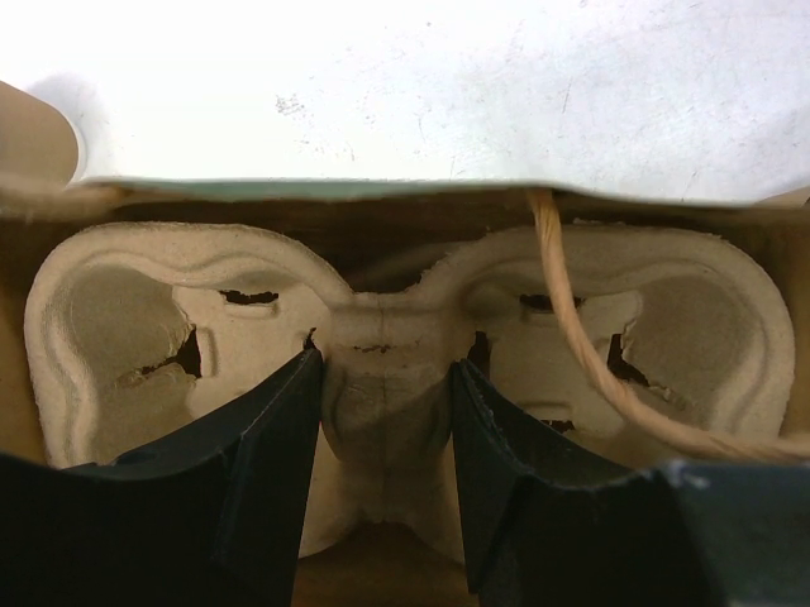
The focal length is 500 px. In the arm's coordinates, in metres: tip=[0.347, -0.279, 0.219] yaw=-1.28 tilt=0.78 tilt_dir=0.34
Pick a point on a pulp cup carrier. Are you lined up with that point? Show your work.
Pulp cup carrier: pixel (127, 329)
Going straight down, the gripper lands at: (385, 366)
Error right in the image ~ -0.075 m
Error up in the image ~ 0.010 m
Image right, in the arm's axes = (cos(yaw), sin(yaw)) = (cos(-1.28), sin(-1.28)) = (0.287, -0.958)
Image up, in the arm's axes = (-sin(yaw), cos(yaw)) = (0.958, 0.287)
Move = error right * image right + error up * image up = -0.075 * (0.287, -0.958) + 0.010 * (0.958, 0.287) = (-0.012, 0.075) m
Goal = tip + move = (0.347, -0.279) + (-0.012, 0.075) = (0.335, -0.204) m
Length of the move = sqrt((-0.012)**2 + 0.075**2) = 0.076 m
Lined up (within 0.02 m)? 0.076 >= 0.02, so no
